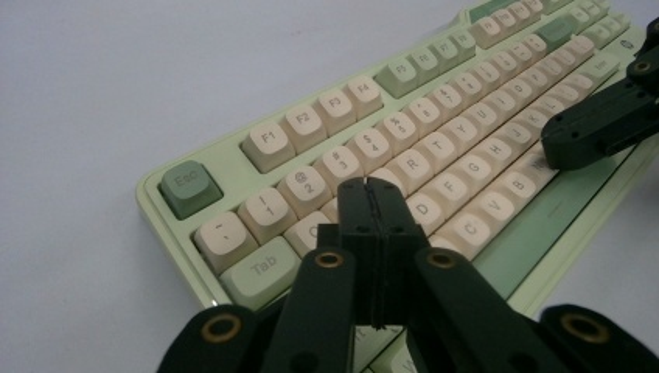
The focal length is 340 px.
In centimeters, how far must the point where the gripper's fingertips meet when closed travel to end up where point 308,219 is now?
2.7

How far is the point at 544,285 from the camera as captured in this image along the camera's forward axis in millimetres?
136

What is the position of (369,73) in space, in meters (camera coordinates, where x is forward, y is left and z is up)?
(0.189, -0.022, 0.063)

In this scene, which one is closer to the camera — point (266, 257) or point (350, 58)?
point (266, 257)

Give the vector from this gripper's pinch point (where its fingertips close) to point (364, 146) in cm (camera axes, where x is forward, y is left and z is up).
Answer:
(3.9, -0.6, 2.6)

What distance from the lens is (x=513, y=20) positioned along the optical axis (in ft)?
0.75

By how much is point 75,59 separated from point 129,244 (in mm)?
149

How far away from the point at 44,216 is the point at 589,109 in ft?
0.82

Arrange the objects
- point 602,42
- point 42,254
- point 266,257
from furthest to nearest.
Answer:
point 602,42 > point 42,254 > point 266,257

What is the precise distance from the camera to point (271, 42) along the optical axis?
0.817 feet

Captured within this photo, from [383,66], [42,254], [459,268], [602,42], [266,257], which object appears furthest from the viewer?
[602,42]

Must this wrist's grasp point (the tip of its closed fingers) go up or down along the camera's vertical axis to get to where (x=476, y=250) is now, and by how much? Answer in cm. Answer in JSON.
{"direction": "down", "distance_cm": 1.8}

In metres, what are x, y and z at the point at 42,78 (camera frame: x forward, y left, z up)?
(0.207, 0.177, 0.067)

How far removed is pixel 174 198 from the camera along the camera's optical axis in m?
0.13

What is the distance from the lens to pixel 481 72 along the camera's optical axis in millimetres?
195

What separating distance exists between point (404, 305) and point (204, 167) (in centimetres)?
10.0

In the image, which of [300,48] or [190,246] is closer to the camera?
[190,246]

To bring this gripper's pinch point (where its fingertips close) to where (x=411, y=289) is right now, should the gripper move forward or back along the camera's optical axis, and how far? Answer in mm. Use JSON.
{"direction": "back", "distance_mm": 41}

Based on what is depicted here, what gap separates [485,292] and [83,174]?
0.628 feet

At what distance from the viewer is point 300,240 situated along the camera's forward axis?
127mm

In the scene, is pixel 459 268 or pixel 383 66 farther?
pixel 383 66

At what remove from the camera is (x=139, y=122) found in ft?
0.64

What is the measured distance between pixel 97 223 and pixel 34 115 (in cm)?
8.8

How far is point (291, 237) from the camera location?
130 millimetres

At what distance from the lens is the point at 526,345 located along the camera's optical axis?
0.05 meters

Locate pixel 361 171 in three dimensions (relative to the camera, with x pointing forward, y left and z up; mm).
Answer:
(151, -14, 7)

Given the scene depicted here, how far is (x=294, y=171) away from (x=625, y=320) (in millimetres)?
165
